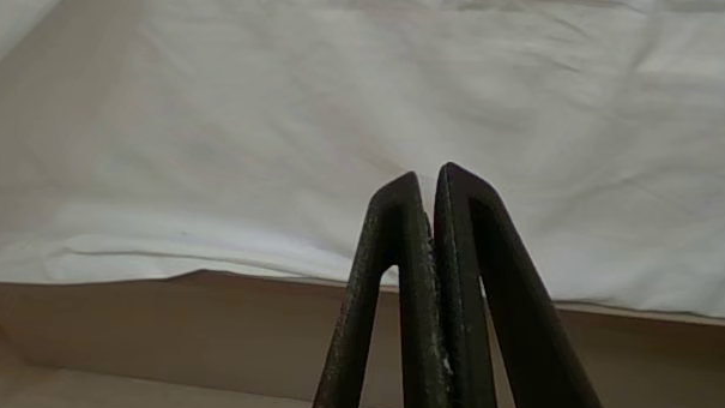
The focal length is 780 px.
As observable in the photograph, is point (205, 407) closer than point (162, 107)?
No

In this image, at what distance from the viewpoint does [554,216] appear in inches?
20.00

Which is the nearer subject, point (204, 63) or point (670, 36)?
point (670, 36)

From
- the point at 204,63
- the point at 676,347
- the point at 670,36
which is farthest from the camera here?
the point at 676,347

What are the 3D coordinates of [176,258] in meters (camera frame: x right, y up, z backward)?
(-0.139, -0.041, -0.588)

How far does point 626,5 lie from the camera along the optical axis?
1.391 feet

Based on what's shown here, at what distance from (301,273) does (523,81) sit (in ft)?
0.708

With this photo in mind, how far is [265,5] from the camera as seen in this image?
18.40 inches

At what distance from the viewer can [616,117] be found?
0.460 meters

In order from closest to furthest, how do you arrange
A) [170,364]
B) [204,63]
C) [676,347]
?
1. [204,63]
2. [676,347]
3. [170,364]

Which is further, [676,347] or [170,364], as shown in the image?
[170,364]

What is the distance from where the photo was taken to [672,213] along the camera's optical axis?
490 mm

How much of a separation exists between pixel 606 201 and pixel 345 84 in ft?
0.589

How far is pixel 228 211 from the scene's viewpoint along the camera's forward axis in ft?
1.902

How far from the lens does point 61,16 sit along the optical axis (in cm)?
50.0

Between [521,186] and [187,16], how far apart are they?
0.766ft

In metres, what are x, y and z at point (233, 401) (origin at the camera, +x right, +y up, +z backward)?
(-0.145, -0.224, -0.880)

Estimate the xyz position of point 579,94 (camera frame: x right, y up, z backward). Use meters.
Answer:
(0.126, 0.063, -0.457)

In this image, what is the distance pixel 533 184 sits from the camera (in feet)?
1.629

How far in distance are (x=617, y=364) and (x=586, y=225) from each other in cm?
22.1

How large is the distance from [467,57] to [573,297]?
184mm

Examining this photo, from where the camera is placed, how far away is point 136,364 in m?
0.882

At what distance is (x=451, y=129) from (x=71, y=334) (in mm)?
563
